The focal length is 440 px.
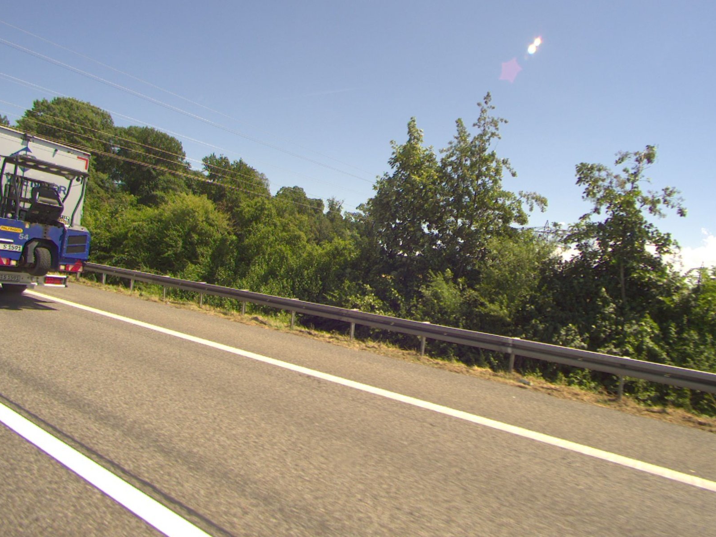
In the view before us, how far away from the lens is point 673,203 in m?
10.2

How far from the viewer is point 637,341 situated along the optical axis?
937cm

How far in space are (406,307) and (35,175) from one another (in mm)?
8594

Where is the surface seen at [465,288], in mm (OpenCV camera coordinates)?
(3075, 547, 12453)

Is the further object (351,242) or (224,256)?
(224,256)

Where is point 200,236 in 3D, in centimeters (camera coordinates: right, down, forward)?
(-704, -135, 2022)

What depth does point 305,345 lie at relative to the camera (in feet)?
31.7

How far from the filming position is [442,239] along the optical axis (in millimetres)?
13143

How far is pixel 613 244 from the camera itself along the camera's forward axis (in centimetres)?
1151

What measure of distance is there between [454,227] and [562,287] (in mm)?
4076

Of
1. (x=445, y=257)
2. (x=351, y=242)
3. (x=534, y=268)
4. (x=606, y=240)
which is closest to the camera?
(x=606, y=240)

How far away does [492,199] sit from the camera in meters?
12.9

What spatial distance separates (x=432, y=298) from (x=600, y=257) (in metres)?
4.29

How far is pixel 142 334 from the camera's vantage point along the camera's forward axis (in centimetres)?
857

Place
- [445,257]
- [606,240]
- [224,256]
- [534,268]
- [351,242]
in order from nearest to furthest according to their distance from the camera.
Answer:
[606,240] < [534,268] < [445,257] < [351,242] < [224,256]

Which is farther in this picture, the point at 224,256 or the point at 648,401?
the point at 224,256

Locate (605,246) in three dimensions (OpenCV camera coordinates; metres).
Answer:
(6.03, -0.51, 10.47)

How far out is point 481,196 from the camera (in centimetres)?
1339

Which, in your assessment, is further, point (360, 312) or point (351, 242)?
point (351, 242)

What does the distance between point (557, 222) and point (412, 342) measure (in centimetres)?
480

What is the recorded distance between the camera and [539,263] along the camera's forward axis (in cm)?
1281

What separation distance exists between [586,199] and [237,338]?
872cm

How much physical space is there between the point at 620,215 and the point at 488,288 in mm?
3906
